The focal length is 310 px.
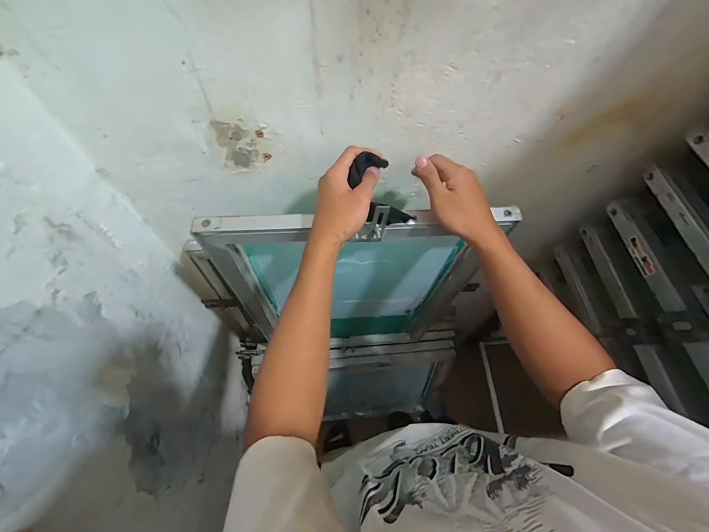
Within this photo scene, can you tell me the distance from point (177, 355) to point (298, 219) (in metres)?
0.48

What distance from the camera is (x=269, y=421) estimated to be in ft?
1.04

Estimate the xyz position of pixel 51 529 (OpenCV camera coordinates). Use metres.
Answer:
(-0.359, 0.313, 0.367)

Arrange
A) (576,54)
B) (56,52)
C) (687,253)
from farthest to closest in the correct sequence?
(687,253) → (576,54) → (56,52)

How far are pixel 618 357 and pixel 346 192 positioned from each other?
59.8 centimetres

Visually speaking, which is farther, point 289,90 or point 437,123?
point 437,123

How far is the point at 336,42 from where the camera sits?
0.35 metres

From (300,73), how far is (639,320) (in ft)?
2.19

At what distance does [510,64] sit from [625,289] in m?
0.46

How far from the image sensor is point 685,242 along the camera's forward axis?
459mm

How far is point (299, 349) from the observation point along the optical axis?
341 mm

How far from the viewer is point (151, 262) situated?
0.61m

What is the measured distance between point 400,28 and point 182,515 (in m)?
0.93

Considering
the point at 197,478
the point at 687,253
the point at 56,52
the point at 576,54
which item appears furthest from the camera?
the point at 197,478

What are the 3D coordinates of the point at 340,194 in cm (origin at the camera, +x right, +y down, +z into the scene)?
(-1.7, -8.7, 38.0)

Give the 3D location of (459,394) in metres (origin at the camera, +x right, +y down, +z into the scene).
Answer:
(0.516, 0.635, 1.526)

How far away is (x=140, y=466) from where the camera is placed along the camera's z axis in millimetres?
540

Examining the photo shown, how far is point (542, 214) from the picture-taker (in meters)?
0.71

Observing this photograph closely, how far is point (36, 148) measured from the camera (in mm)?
377

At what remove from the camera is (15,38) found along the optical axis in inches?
12.91

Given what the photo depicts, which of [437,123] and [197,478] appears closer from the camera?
[437,123]

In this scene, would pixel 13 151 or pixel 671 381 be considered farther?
pixel 671 381

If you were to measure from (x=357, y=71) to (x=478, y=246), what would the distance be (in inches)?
10.37
